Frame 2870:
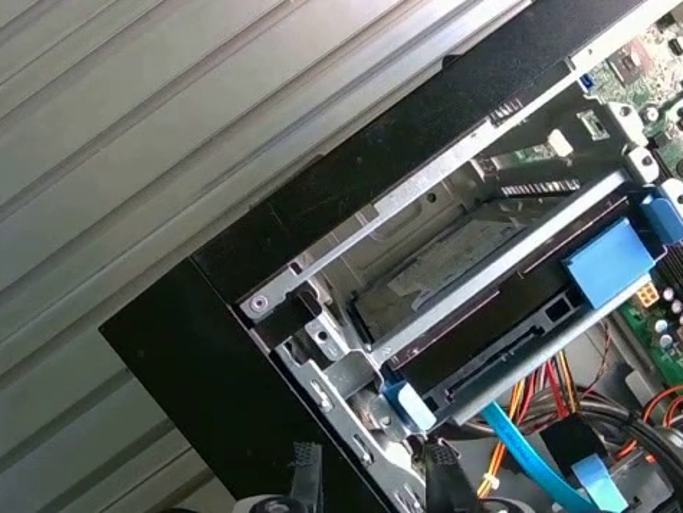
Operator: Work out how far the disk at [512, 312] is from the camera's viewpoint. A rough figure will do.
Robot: 0.20 metres
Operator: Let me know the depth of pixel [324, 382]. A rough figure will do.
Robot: 0.18 metres
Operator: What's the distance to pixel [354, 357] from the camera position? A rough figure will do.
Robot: 0.19 metres
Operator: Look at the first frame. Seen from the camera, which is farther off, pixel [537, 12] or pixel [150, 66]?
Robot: Pixel [150, 66]
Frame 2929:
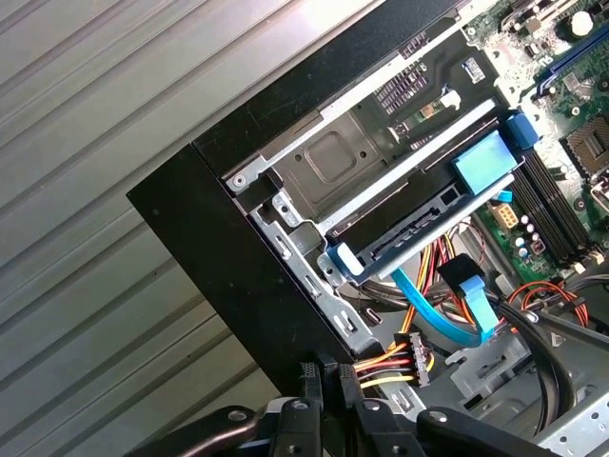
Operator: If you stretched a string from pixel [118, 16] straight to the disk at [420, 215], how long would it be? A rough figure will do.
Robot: 0.31 metres
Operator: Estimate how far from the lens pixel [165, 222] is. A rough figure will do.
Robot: 0.16 metres
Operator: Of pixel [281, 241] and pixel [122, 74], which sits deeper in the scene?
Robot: Pixel [122, 74]
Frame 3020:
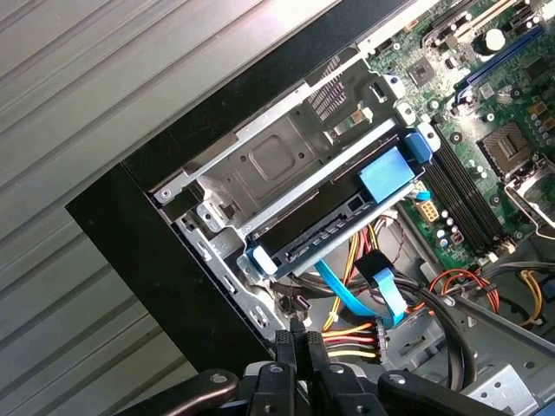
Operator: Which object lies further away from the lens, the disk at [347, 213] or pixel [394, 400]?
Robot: The disk at [347, 213]
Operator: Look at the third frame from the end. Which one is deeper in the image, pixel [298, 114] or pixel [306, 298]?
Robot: Pixel [298, 114]
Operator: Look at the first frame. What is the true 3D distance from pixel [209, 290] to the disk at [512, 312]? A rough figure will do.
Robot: 0.10 metres
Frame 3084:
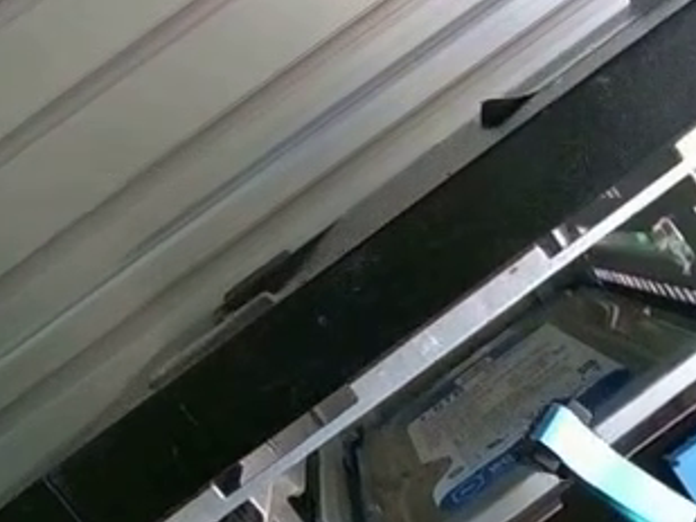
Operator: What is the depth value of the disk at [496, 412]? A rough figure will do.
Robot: 0.26 metres
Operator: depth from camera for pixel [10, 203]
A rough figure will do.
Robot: 0.33 metres
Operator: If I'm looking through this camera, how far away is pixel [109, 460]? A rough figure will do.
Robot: 0.16 metres
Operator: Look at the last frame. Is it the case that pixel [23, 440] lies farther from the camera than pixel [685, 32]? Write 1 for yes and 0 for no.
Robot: 1
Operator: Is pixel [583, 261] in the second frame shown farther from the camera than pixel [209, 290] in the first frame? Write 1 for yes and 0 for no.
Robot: 1
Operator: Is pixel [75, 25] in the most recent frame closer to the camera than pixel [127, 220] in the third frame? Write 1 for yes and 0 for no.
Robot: 0
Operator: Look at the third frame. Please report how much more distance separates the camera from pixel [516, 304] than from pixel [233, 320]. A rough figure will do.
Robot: 0.18 metres
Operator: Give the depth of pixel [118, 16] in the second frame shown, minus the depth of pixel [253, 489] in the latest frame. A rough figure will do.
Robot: 0.15 metres
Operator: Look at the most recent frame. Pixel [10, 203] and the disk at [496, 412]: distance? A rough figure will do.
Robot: 0.19 metres
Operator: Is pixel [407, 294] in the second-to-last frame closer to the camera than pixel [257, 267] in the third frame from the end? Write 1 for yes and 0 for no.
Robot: 0
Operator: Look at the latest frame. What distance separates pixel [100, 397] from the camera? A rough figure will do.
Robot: 0.34 metres
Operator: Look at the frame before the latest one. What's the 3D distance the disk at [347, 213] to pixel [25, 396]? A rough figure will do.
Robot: 0.38 metres
